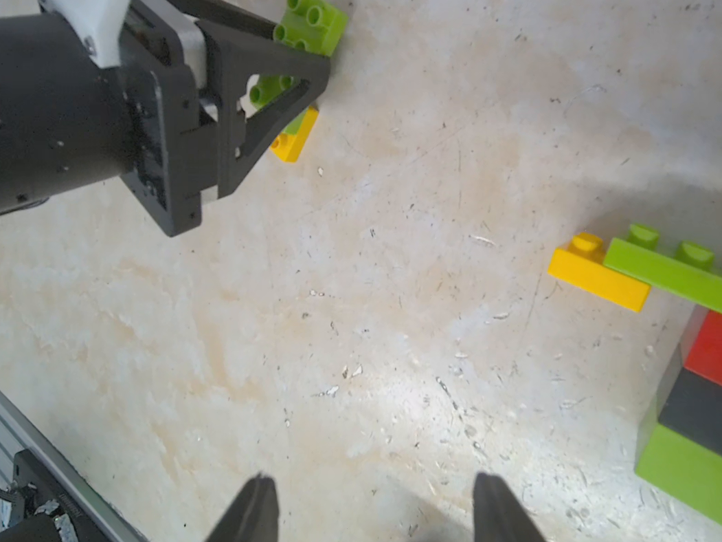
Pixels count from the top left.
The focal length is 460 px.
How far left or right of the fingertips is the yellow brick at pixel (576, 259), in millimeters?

69 millimeters to the right

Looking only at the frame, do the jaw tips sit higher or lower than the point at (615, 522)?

Higher

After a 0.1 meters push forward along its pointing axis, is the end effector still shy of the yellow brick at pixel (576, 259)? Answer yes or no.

No

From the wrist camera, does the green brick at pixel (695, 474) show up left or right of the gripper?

Right

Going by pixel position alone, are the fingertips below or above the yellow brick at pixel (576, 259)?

Below

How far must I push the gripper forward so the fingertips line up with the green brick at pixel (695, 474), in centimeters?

3.6 centimeters

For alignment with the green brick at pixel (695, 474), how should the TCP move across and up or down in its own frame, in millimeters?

100 millimeters to the right, 44 millimeters down

